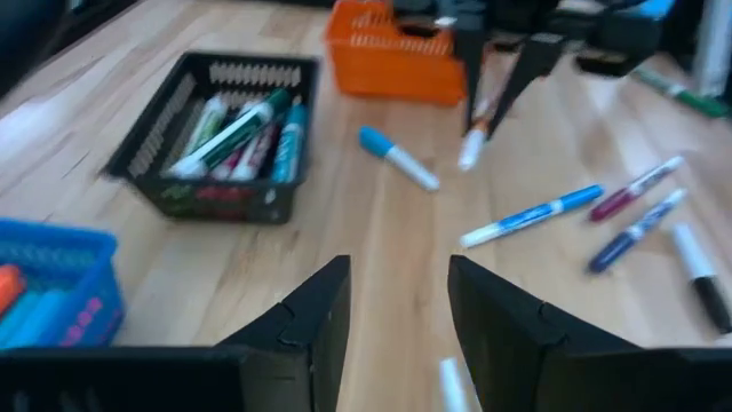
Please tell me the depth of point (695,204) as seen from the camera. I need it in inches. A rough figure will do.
12 inches.
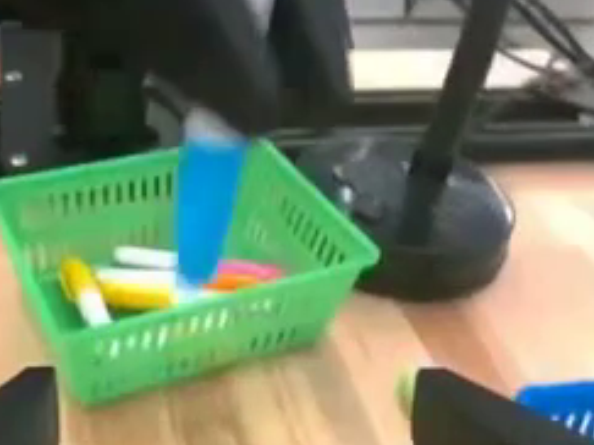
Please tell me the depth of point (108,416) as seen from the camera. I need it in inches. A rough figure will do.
13 inches.
